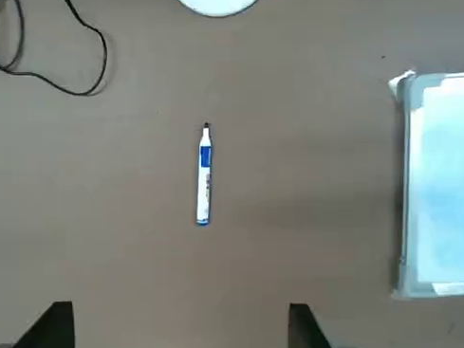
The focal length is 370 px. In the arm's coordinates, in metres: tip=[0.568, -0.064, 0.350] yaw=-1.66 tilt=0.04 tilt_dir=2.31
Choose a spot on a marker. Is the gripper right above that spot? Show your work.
Marker: pixel (203, 175)
Spot straight below the gripper: (207, 187)
Offset right in the image ≈ -0.004 m
Offset up in the image ≈ 0.016 m
Image right, in the arm's axes = (cos(yaw), sin(yaw)) = (cos(-1.66), sin(-1.66)) = (-0.089, -0.996)
Image up, in the arm's axes = (-sin(yaw), cos(yaw)) = (0.996, -0.089)
Move = offset right × image right + offset up × image up = -0.004 × (-0.089, -0.996) + 0.016 × (0.996, -0.089) = (0.016, 0.003) m
Target = tip + move = (0.568, -0.064) + (0.016, 0.003) = (0.584, -0.061) m
Distance to move = √(0.016² + 0.003²) = 0.016 m
Lined up (within 0.02 m)? 0.016 < 0.02, so yes
